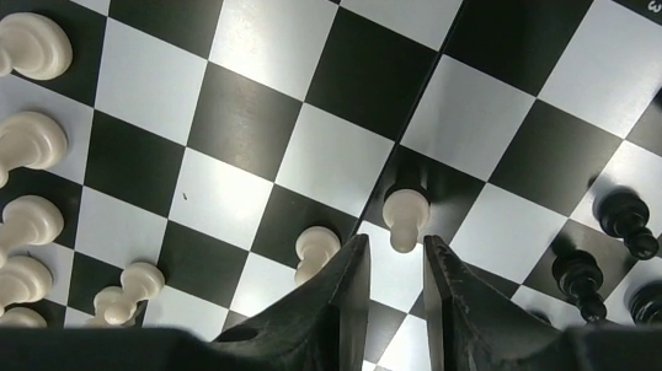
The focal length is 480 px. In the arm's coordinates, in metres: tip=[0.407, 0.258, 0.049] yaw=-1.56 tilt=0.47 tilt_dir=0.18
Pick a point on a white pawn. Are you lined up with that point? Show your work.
White pawn: pixel (33, 46)
Where the gripper would land: (392, 249)
Error right in the image: about -0.105 m
Error up in the image: about 0.061 m
Image right, in the arm's axes = (cos(yaw), sin(yaw)) = (cos(-1.56), sin(-1.56)) = (0.011, -1.000)
Image up, in the arm's axes = (-sin(yaw), cos(yaw)) = (1.000, 0.011)
Move = error right * image right + error up * image up = -0.105 * (0.011, -1.000) + 0.061 * (1.000, 0.011) = (0.060, 0.106) m
Target = tip + move = (0.407, 0.258) + (0.060, 0.106) = (0.467, 0.364) m
Distance to move = sqrt(0.060^2 + 0.106^2) = 0.122 m
Lined up (within 0.02 m)? 0.122 >= 0.02, so no
